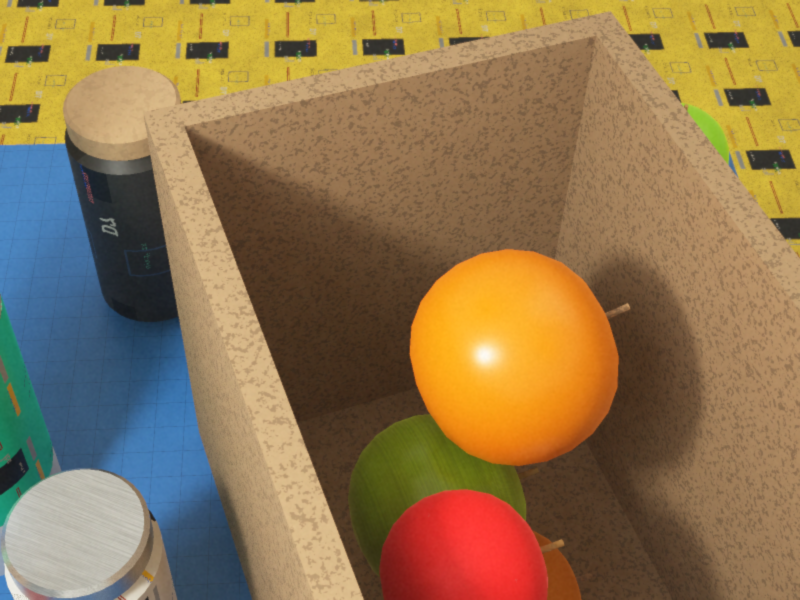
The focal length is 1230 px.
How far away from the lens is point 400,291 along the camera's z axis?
0.59 meters

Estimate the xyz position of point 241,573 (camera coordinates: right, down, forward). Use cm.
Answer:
(-7.6, 13.1, 59.0)

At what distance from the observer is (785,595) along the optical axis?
1.566 feet

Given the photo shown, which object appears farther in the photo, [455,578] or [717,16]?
[717,16]

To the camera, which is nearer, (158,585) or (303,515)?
(303,515)

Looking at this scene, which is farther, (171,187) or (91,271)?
(91,271)

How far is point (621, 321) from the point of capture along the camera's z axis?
0.56 meters

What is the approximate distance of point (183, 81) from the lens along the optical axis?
6.961 feet

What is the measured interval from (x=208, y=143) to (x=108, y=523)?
0.492 feet

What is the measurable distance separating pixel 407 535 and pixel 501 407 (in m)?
0.05

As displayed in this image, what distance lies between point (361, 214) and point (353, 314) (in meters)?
0.07

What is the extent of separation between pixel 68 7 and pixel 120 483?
6.342ft

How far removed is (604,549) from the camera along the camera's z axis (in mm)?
600

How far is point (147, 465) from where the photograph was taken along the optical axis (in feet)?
2.06

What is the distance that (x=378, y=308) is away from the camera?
1.951 ft

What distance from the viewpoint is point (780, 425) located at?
0.45m

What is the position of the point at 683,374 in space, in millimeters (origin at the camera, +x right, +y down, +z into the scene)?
(118, 31, 512)
